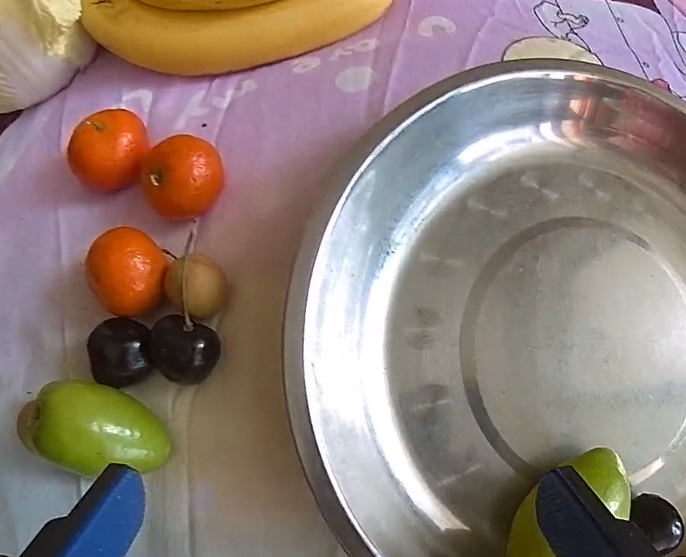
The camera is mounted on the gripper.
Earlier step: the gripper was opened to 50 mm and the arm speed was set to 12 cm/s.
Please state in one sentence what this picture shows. The picture shows a robotic gripper's view of assorted fruit and a large metal basin on a patterned cloth.
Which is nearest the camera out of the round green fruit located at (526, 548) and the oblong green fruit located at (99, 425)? That's the round green fruit.
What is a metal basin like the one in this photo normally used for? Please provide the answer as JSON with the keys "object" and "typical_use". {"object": "metal basin", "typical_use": "holding, washing or mixing food and other items"}
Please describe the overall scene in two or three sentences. A variety of fruit is laid out on a pale pink and purple patterned cloth beside a large, shiny metal basin. Small orange citrus fruits, dark round fruits, a small brown round fruit and a green fruit lie to the left of the basin, with yellow bananas and a pale leafy vegetable near the top. Blue and black gripper fingers are visible at the bottom edge, and a green fruit and a dark round fruit appear at the lower right.
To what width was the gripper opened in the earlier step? The gripper was opened to 50 mm.
